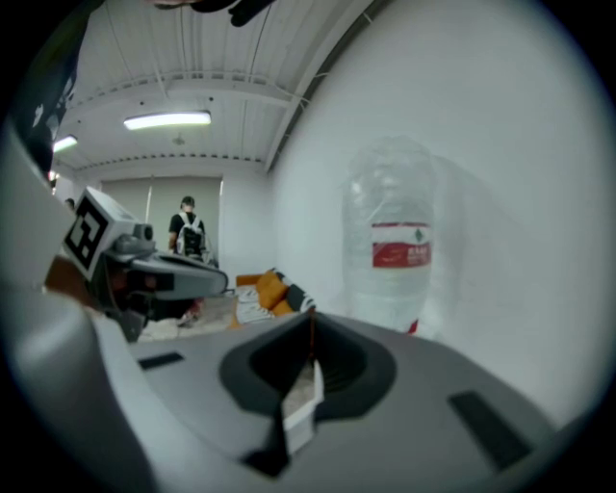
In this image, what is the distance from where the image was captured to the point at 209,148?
221.3 centimetres

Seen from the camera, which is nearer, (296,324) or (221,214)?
(296,324)

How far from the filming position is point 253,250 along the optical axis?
2.902 meters

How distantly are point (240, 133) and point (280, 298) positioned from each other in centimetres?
262.5

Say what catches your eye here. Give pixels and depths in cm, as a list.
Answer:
- bottle [399,240]: 28.0 cm

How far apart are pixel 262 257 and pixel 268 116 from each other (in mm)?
2533

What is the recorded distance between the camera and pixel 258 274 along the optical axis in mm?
2445

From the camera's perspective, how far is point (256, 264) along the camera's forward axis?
2.913m

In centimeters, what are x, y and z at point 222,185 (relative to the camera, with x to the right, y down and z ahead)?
(-188.9, -121.6, 269.9)

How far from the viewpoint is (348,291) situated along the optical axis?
1.270 feet

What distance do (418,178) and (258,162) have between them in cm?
348.4

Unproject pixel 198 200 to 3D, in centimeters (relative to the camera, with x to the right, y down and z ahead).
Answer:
(-247.7, -91.4, 265.6)

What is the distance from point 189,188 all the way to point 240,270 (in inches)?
86.50

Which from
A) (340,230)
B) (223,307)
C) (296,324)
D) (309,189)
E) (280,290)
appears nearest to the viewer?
(296,324)

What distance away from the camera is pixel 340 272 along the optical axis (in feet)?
2.758

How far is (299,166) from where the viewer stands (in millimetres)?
1492

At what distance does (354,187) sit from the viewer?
0.372 metres

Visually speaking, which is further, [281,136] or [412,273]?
[281,136]
